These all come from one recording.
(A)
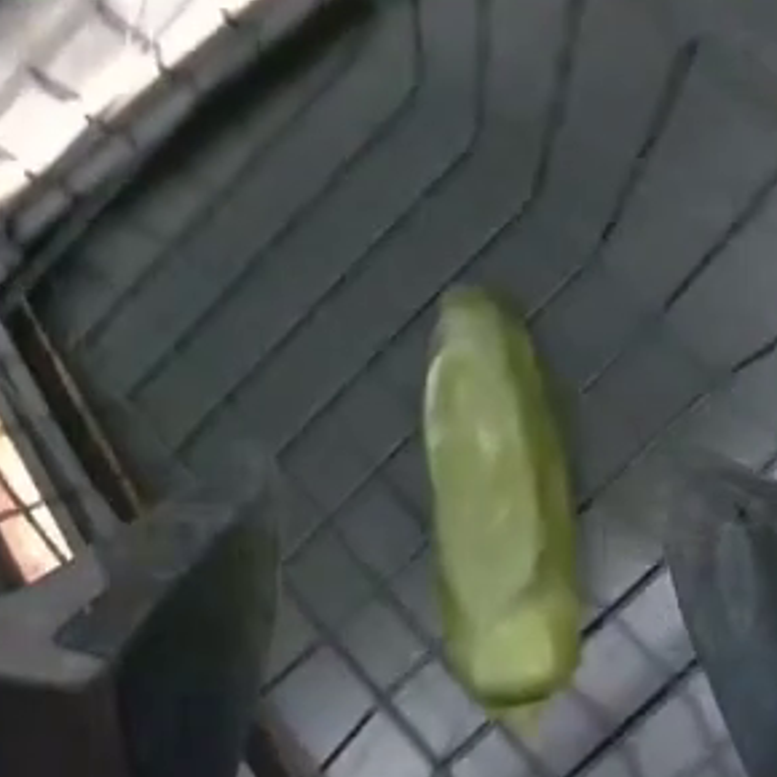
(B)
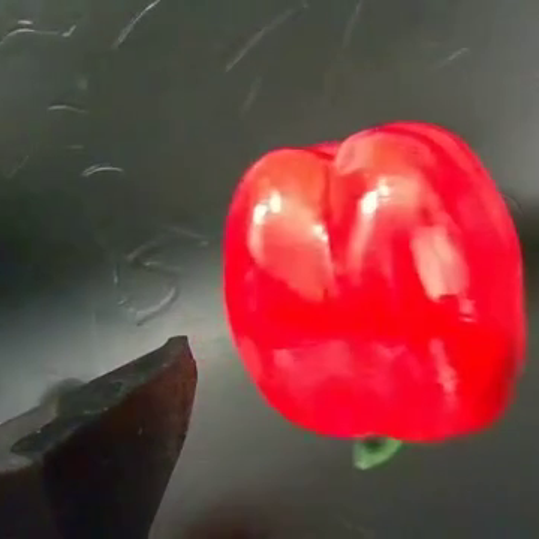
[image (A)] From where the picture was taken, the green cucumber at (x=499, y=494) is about 0.250 m away.
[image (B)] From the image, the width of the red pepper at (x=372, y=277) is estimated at 0.071 m.
